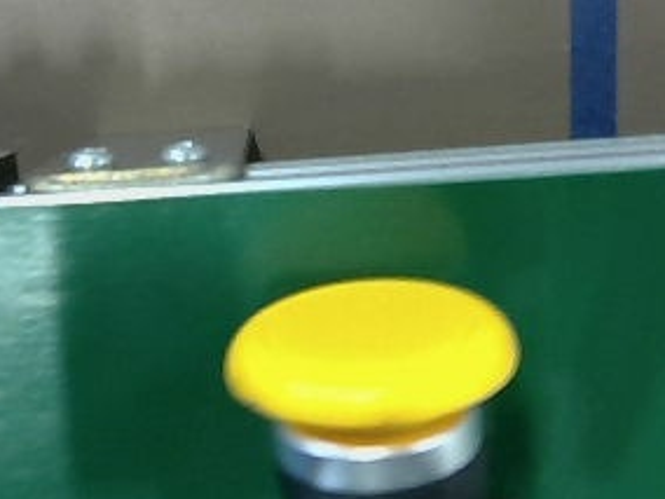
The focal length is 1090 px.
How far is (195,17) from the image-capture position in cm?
22.7

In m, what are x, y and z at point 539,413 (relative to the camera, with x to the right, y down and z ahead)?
(0.033, 0.026, 0.179)

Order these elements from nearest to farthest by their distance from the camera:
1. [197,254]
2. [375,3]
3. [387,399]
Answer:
[387,399] → [197,254] → [375,3]

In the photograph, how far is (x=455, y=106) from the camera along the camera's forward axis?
234 millimetres

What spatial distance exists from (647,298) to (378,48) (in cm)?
8.5

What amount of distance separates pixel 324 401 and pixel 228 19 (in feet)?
0.358

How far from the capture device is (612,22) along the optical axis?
9.10 inches

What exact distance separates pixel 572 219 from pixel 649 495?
0.049m

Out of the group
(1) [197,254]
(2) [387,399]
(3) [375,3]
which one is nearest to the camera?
(2) [387,399]

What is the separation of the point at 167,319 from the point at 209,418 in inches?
0.69

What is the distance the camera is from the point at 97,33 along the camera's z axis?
0.227m

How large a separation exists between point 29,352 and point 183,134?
0.075 metres

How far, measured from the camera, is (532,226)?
171 mm

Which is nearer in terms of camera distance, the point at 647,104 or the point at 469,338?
the point at 469,338

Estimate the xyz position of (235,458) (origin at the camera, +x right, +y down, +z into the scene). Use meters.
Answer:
(-0.016, 0.034, 0.177)

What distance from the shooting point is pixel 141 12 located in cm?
22.7

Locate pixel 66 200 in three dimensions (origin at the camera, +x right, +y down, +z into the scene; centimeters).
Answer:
(-4.1, -0.8, 16.7)

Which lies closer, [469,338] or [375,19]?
[469,338]

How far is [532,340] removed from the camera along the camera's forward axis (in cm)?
17.6

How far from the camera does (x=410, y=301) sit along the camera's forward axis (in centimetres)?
16.4

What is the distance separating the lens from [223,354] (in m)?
0.173

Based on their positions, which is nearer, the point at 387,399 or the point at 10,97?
the point at 387,399
